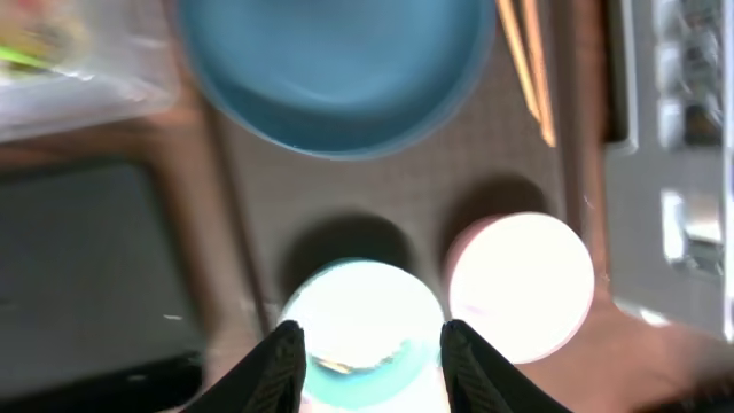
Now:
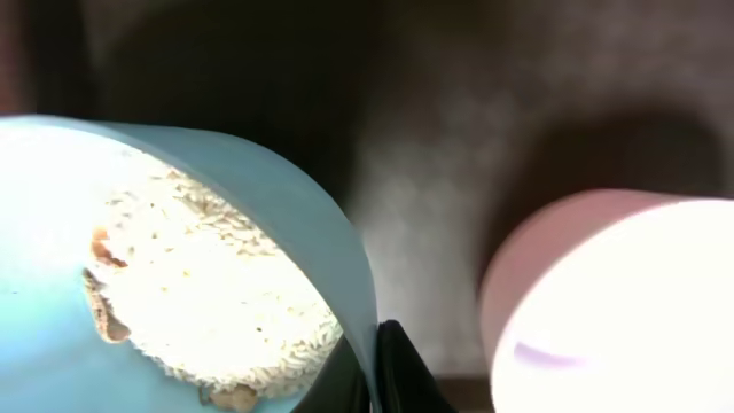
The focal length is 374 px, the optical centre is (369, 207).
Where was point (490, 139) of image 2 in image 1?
[427, 219]
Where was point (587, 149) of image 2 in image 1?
[473, 210]
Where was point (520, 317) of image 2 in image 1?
[456, 291]
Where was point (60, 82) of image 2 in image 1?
[242, 250]
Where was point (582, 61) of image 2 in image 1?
[455, 176]
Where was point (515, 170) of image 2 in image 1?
[444, 229]
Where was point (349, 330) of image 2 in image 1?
moved
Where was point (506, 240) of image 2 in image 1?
[452, 262]
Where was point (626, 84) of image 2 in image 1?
[478, 178]
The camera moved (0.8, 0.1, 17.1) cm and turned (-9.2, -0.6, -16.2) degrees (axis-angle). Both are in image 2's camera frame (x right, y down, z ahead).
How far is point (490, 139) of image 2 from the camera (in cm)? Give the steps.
Match in image 1: (427, 219)
Lens distortion: small
Without the rotation = (427, 219) rotated by (9.2, 0.6, 16.2) degrees = (434, 176)
Parallax in x = 434 - 490 = -56 px
Pixels from centre = 434 - 369 = 65 px
Depth = (focal length · move right - pixels from centre · move ahead) / parallax = (374 · 0.8 - 65 · 17.1) / (-56) = (299.2 - 1111.5) / (-56) = -812.3 / (-56) = 14.5 cm
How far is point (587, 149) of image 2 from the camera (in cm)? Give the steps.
Match in image 1: (473, 210)
Lens distortion: small
Without the rotation = (473, 210) rotated by (9.2, 0.6, 16.2) degrees = (481, 180)
Parallax in x = 481 - 587 = -106 px
Pixels from centre = 481 - 369 = 112 px
Depth = (focal length · move right - pixels from centre · move ahead) / parallax = (374 · 0.8 - 112 · 17.1) / (-106) = (299.2 - 1915.2) / (-106) = -1616 / (-106) = 15.2 cm
